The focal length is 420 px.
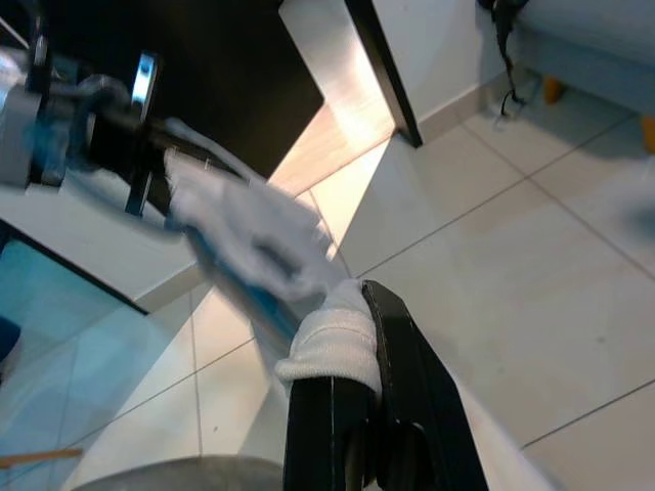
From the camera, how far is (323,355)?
71 millimetres

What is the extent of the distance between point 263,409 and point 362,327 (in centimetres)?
103.6

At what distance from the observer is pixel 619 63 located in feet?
2.750

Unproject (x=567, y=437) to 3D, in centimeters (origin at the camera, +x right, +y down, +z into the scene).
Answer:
(43.9, 35.7, 74.7)

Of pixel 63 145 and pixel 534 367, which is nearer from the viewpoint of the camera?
pixel 63 145

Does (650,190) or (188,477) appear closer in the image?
(188,477)

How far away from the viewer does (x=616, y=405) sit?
0.744 meters

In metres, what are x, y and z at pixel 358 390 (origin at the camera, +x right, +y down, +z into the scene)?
(0.006, 0.025, 0.070)

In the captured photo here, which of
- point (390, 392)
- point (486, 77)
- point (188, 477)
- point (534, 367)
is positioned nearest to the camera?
point (390, 392)

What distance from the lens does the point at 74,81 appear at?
0.256m

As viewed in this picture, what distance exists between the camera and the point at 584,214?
929mm

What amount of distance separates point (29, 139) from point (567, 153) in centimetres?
113.1

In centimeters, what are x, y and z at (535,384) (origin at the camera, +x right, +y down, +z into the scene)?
(41.4, 28.2, 81.0)

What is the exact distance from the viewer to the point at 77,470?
1.197 meters

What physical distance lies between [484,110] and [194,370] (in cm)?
116.1

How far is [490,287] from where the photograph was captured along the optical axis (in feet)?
3.041

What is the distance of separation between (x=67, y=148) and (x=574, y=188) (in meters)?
1.043

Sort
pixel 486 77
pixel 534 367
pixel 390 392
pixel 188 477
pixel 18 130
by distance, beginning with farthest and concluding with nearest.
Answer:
pixel 486 77 → pixel 534 367 → pixel 188 477 → pixel 18 130 → pixel 390 392

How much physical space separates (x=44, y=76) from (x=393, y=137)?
119.8 centimetres

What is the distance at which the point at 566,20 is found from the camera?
2.845ft

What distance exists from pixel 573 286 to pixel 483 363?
0.251 metres

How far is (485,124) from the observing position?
121.6 cm
